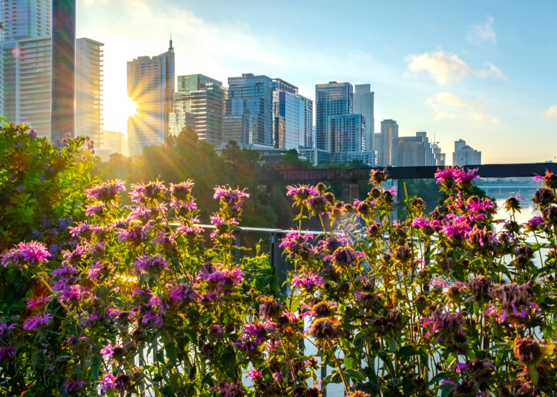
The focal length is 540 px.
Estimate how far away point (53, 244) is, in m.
0.85
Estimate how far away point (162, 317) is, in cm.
79.3
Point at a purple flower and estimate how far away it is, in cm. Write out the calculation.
Position in the image: (106, 191)
Opposite edges: (87, 196), (125, 185)
Apparent size = √((125 - 87)² + (196 - 185)²) = 40 px
Real size ≈ 5.9 cm
Distance = focal length · real size / apparent size = 540 · 5.9 / 40 = 79.7 cm
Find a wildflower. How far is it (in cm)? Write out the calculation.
Position in the image: (512, 302)
Opposite edges: (491, 295), (537, 305)
Apparent size = √((537 - 491)² + (305 - 295)²) = 47 px
Real size ≈ 6.7 cm
Distance = focal length · real size / apparent size = 540 · 6.7 / 47 = 77.0 cm
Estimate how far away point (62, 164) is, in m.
0.87
